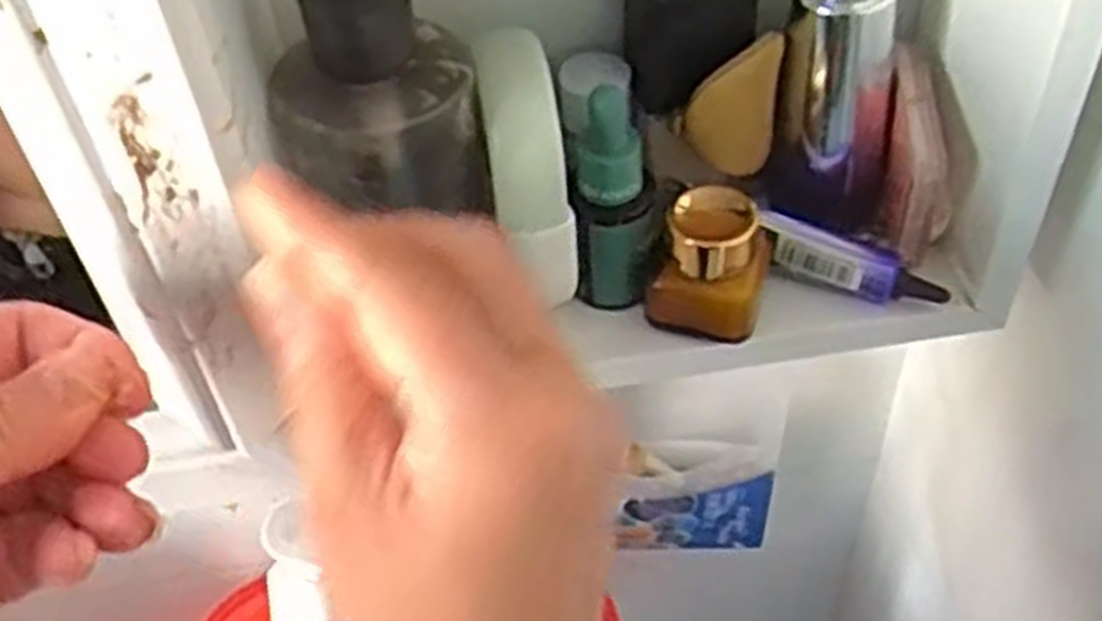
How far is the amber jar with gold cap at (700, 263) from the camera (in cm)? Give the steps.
Endpoints: (728, 187), (695, 335)
Physical size ≈ 5.1 cm
Size in the image = sqrt((728 - 695)^2 + (335 - 187)^2) = 152 px
Focal length ≈ 1120 px
Distance = focal length * physical size / size in the image = 1120 * 5.1 / 152 = 37.6 cm
